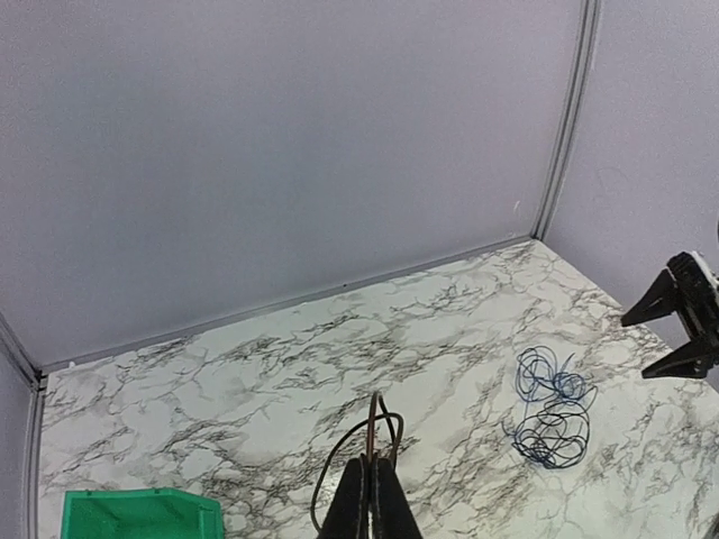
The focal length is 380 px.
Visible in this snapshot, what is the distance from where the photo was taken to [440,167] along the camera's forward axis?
0.68 metres

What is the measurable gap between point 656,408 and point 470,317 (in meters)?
0.38

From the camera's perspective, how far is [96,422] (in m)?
0.44

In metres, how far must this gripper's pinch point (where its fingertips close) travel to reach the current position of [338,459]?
0.40

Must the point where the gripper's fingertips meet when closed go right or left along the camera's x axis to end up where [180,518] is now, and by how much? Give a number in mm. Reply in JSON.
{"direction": "left", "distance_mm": 218}

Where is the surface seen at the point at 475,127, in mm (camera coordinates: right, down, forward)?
(206, -282, 657)

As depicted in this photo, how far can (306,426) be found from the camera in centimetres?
48.0

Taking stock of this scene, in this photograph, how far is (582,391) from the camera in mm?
523

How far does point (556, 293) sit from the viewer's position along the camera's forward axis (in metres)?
0.72

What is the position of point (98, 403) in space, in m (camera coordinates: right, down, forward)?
(-0.419, 0.198, 0.468)

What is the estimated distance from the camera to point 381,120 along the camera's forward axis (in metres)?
0.57

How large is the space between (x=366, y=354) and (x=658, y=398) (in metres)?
0.52

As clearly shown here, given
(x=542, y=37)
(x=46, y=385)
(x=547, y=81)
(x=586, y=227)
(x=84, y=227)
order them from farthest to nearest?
1. (x=586, y=227)
2. (x=547, y=81)
3. (x=542, y=37)
4. (x=46, y=385)
5. (x=84, y=227)

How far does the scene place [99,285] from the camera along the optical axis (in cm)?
49.8

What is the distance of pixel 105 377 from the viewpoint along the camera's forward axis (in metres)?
0.51

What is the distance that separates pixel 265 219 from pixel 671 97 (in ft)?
2.60

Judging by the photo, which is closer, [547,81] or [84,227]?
[84,227]

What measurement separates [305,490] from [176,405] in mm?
229

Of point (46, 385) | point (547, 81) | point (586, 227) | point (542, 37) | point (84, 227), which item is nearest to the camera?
point (84, 227)

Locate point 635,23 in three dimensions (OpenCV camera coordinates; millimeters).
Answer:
(544, -514, 512)

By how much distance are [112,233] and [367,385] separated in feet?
1.44

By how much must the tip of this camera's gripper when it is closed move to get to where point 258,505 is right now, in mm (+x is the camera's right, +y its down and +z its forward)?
(-130, 220, 292)

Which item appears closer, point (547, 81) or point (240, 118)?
point (240, 118)

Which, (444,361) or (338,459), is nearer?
(338,459)

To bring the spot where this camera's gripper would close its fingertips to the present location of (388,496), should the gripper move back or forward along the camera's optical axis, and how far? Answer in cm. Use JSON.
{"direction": "back", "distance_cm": 2.1}

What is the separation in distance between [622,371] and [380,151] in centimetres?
57.2

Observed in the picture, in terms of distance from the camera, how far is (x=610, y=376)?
1.787ft
